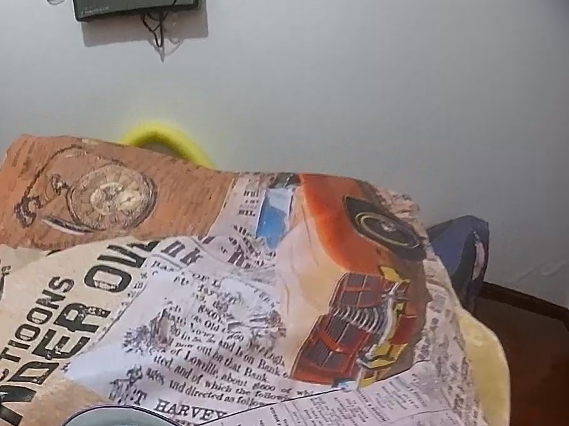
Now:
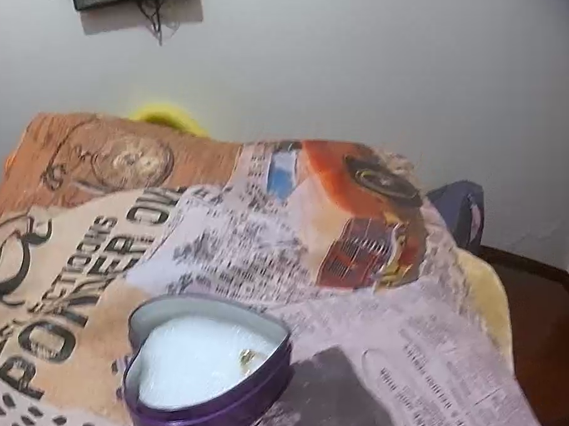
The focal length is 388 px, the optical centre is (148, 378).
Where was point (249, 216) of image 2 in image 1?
[223, 283]
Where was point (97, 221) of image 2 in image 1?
[52, 282]
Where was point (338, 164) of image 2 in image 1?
[337, 206]
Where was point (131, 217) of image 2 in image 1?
[89, 280]
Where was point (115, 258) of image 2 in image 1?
[65, 334]
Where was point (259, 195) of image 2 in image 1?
[245, 243]
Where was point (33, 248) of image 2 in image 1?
out of view
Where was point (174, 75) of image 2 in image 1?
[175, 93]
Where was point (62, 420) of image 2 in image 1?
out of view
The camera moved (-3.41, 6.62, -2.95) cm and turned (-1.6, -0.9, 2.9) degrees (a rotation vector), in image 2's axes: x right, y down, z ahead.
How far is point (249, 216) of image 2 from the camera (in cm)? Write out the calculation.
In image 1: (223, 283)
Lens distortion: too large to triangulate
Depth: about 34.8 cm
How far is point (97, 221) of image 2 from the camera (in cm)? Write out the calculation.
In image 1: (52, 282)
Lens distortion: too large to triangulate
Depth: about 36.2 cm
